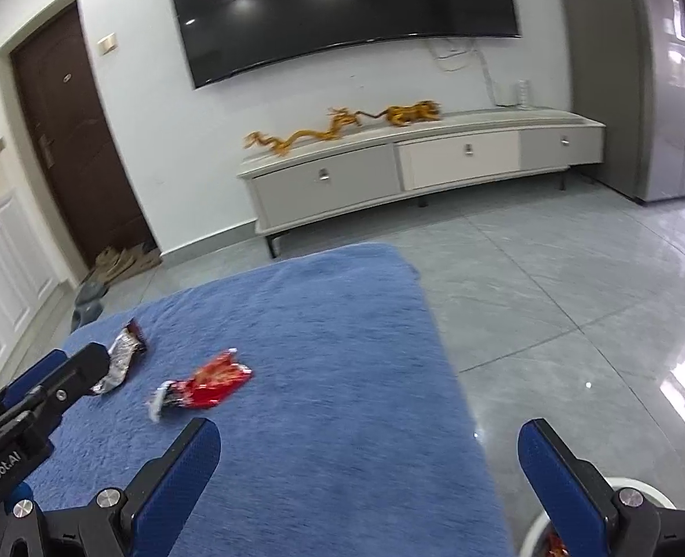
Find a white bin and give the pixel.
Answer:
(642, 488)

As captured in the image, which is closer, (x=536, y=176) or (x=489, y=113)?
(x=489, y=113)

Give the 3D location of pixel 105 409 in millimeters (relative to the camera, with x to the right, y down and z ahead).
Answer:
(-278, 140, 324)

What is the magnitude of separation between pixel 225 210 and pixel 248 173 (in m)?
0.415

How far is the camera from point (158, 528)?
6.2 centimetres

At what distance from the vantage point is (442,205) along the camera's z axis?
1655 mm

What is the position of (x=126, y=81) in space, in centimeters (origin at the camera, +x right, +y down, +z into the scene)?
(-102.3, -95.4, 126.1)

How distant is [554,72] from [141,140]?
2.188 metres

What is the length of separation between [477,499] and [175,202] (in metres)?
1.799

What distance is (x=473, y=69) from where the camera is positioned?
4.897ft

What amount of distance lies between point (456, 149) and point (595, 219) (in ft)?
2.343

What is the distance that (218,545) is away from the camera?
18.6cm

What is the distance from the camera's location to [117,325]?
46.8 cm

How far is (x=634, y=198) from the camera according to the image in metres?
1.392

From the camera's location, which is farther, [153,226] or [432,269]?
[153,226]

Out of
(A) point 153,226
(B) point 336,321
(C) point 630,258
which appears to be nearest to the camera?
(B) point 336,321

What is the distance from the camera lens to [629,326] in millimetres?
795

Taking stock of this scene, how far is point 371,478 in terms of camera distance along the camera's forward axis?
211mm
